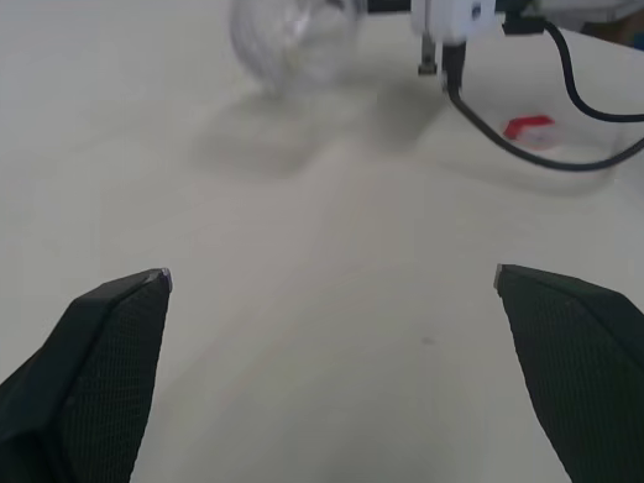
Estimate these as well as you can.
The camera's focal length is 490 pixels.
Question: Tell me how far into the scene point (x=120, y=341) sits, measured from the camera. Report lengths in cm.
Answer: 7.3 cm

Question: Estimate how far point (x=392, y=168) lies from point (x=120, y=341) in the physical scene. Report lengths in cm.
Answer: 26.7 cm

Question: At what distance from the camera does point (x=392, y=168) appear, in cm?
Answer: 32.1 cm

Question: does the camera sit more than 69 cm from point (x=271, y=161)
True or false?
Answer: False

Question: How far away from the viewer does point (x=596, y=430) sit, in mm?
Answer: 72 mm

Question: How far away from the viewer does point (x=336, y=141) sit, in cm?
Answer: 33.6 cm

